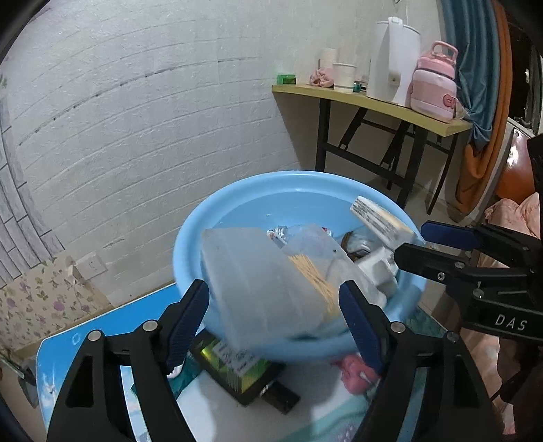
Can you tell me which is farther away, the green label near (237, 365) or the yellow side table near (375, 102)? yellow side table
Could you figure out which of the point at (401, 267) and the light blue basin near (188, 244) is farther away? light blue basin near (188, 244)
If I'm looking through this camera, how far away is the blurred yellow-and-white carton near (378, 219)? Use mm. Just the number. 177
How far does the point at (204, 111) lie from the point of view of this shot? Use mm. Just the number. 566
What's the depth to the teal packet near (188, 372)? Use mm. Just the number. 164
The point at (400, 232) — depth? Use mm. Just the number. 154
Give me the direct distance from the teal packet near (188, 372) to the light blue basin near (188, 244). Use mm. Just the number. 135
